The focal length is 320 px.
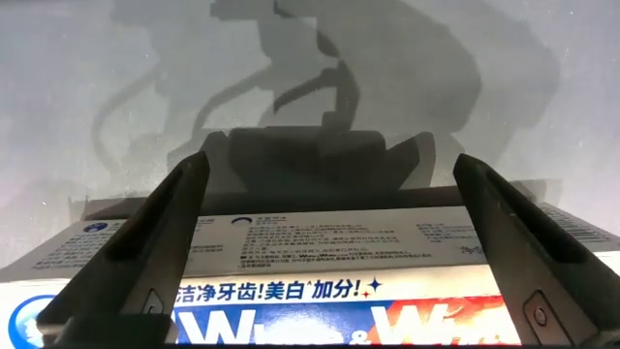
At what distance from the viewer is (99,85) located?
0.139m

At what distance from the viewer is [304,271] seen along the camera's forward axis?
0.111m

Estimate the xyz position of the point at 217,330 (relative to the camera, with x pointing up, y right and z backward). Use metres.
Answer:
(-0.055, -0.034, -0.115)

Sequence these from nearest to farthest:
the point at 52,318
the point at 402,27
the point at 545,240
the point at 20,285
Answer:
1. the point at 52,318
2. the point at 545,240
3. the point at 20,285
4. the point at 402,27

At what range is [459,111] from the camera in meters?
0.149

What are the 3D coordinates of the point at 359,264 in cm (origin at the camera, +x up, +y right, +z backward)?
(-3.0, 1.8, -11.4)

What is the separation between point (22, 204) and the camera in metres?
0.151

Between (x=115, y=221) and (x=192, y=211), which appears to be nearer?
(x=192, y=211)

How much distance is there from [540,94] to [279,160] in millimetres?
128

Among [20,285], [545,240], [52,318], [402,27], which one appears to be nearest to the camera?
[52,318]

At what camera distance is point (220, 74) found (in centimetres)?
14.0

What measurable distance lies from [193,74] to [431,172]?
0.400ft

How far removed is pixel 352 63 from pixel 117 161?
0.119 meters

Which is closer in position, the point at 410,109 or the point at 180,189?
the point at 180,189

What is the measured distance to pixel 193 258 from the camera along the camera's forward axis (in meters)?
0.118

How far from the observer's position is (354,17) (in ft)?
0.447

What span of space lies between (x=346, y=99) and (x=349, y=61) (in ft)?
0.054

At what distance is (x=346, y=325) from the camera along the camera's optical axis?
11.6cm

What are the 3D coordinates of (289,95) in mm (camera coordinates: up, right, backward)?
(39, -10, -144)

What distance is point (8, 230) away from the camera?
0.155 metres

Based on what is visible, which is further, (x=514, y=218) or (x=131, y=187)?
(x=131, y=187)

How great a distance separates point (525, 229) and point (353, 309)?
2.45 inches

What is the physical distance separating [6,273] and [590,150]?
0.259 m
